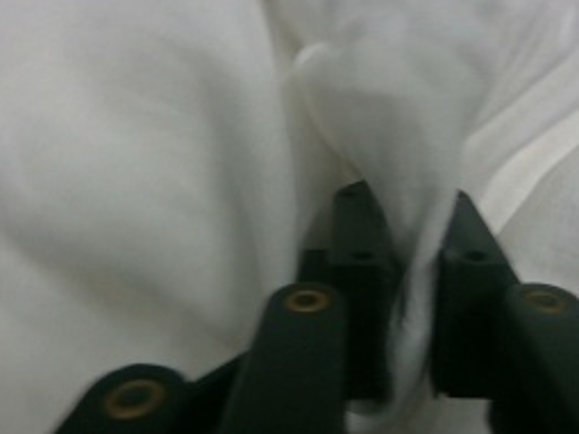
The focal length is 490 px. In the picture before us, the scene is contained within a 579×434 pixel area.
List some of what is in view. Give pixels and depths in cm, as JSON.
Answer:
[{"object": "white cloth", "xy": [405, 164], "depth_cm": 10.3}]

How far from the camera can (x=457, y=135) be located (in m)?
0.12

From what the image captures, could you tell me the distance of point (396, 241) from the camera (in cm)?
9.7

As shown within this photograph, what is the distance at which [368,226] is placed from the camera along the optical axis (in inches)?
3.63

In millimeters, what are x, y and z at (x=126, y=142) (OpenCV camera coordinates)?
(-43, -20, 137)

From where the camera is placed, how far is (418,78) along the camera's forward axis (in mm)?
122

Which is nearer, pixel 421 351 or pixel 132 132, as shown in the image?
pixel 421 351

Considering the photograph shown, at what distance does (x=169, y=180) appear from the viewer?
131 millimetres

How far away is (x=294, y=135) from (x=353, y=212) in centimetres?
3.6

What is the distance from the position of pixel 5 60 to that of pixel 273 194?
0.298 ft

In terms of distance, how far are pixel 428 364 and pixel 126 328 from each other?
2.87 inches

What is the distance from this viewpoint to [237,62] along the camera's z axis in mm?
135

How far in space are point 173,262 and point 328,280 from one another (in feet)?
0.16

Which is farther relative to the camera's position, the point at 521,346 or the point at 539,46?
the point at 539,46

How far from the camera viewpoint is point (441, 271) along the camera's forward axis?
0.08 m

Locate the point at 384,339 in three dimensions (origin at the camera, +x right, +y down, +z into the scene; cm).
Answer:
(1.6, 2.1, 8.2)

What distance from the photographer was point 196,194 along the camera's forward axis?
0.421 ft

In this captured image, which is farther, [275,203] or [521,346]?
[275,203]
